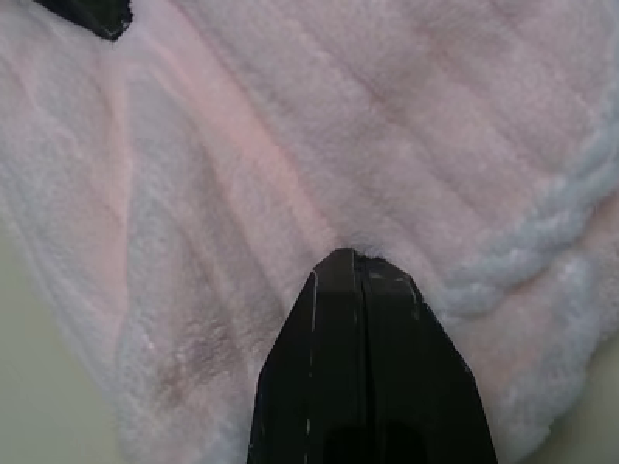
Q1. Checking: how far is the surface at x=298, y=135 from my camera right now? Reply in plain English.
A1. The estimated depth of the surface at x=298, y=135 from the camera is 128 millimeters.

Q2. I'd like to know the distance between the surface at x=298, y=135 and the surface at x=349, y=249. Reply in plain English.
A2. The 3D distance between the surface at x=298, y=135 and the surface at x=349, y=249 comes to 26 millimeters.

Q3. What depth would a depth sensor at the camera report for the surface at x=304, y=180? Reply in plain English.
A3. The surface at x=304, y=180 is at a depth of 127 millimeters.

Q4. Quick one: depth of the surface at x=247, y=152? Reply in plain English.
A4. Measured from the camera, the surface at x=247, y=152 is 129 millimeters away.

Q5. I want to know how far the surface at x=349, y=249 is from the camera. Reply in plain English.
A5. The surface at x=349, y=249 appears at a camera distance of 123 millimeters.

